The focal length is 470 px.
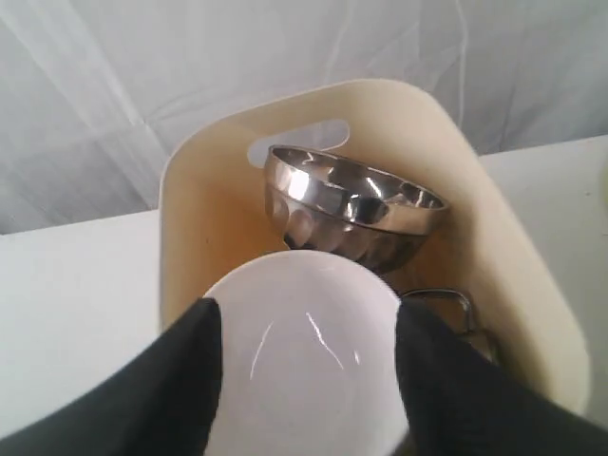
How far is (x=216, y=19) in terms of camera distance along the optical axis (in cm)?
40.1

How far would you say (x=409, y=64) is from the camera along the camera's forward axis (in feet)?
1.454

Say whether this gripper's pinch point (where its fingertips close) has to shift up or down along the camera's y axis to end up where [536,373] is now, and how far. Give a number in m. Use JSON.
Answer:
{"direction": "down", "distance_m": 0.046}

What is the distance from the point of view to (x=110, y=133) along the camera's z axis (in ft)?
1.633

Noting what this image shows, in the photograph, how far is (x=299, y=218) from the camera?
0.276m

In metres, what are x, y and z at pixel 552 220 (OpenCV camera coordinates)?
(0.217, 0.012, 0.410)

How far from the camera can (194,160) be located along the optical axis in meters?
0.329

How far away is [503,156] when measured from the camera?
0.462 metres

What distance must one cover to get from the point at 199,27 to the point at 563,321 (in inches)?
13.83

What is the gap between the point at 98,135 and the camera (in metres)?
0.499

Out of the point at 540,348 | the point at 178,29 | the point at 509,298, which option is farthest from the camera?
the point at 178,29

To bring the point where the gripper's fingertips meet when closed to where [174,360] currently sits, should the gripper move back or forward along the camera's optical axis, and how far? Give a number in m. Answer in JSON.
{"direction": "back", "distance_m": 0.034}

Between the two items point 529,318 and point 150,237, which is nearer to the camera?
point 529,318

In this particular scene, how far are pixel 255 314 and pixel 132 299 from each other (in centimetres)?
22.9

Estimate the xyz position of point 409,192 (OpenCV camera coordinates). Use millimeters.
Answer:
(73, -10, 317)

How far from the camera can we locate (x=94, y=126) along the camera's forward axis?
49.0 centimetres

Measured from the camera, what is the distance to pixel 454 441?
78 millimetres

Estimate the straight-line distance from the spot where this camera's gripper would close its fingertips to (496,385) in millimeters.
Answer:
52

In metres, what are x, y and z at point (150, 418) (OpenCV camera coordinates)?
(-0.022, 0.031, 0.069)

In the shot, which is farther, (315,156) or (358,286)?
(315,156)

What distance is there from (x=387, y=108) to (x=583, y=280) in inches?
8.20

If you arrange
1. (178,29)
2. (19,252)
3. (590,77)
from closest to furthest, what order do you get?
1. (178,29)
2. (590,77)
3. (19,252)

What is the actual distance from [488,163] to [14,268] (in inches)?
19.33

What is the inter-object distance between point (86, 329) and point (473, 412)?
0.422 metres

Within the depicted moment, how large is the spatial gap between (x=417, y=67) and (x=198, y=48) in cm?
20.5

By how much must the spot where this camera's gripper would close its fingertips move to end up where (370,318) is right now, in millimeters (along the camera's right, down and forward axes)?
(33, 25, 119)

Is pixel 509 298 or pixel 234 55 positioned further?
pixel 234 55
